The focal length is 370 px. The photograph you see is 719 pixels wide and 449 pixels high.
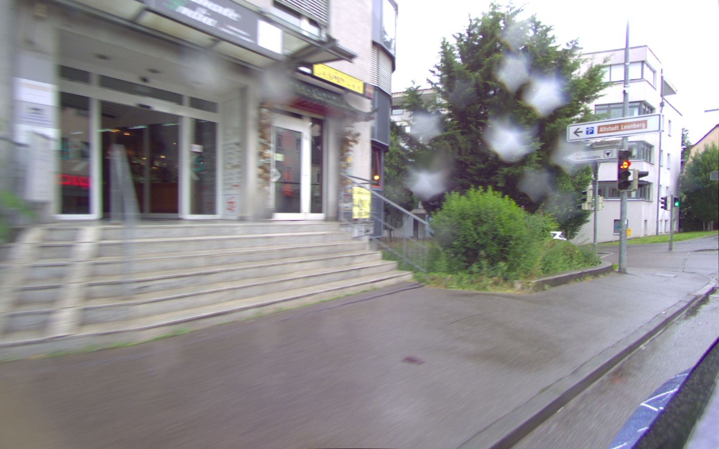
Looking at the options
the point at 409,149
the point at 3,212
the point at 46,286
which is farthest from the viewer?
the point at 409,149

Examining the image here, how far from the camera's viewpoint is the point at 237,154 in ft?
26.8

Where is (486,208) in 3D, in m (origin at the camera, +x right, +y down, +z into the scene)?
(2.84, -0.24, 8.01)

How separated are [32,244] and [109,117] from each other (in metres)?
7.33

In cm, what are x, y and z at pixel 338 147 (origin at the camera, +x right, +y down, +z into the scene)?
(-42, -183, 981)

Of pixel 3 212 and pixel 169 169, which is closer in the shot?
pixel 3 212

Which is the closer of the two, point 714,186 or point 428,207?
point 428,207

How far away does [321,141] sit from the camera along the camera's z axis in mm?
9775

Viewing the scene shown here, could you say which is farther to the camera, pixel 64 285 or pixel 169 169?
pixel 169 169

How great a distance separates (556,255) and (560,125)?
5.15 m

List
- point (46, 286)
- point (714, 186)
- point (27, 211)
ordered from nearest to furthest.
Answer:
point (46, 286) < point (27, 211) < point (714, 186)

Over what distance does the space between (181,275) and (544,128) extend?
1242 centimetres

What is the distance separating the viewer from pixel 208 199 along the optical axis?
9.06 m

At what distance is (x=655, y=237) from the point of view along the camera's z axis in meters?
26.5

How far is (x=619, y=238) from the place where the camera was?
28598 millimetres

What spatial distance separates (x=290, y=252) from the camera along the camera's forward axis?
19.8ft

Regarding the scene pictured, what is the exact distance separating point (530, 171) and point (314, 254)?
9.19 metres

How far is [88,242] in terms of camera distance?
4.31 meters

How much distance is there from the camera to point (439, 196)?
595 inches

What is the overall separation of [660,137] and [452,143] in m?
26.9

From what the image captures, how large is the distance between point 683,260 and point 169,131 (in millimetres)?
20296

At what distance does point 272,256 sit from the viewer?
5762 millimetres

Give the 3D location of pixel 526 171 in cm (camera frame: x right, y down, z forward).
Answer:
(580, -160, 1258)
